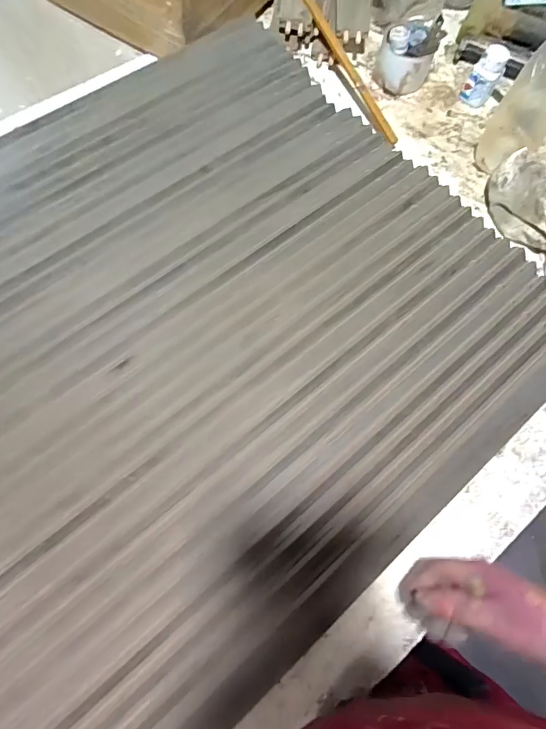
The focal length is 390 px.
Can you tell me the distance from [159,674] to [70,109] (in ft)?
2.06

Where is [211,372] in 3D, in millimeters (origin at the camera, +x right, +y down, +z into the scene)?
(-63, 9, 401)

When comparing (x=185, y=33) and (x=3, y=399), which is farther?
(x=185, y=33)

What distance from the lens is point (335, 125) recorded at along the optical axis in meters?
0.53

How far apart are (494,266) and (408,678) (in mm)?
451

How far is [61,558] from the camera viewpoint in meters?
0.34

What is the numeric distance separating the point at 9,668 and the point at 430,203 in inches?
24.40

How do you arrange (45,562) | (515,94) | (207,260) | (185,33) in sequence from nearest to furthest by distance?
(45,562) < (207,260) < (515,94) < (185,33)

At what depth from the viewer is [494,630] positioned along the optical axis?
0.977 feet

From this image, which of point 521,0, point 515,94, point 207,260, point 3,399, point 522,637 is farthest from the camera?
point 521,0

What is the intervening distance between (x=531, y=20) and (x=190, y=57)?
24.02 inches

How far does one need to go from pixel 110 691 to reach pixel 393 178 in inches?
23.33

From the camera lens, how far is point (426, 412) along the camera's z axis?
1.299 ft

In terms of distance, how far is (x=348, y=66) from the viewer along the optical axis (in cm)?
60.8

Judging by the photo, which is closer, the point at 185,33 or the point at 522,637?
the point at 522,637

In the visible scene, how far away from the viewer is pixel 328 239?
1.482 feet

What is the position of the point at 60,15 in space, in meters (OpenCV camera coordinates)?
(-0.343, -0.562, 0.632)

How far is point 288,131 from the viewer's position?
515 mm

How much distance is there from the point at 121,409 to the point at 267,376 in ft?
0.48

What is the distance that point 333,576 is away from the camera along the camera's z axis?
1.133 ft

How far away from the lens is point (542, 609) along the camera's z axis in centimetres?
29.9

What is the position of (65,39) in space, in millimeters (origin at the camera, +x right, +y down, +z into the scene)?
(-330, -516, 624)

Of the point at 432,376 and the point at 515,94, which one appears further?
the point at 515,94
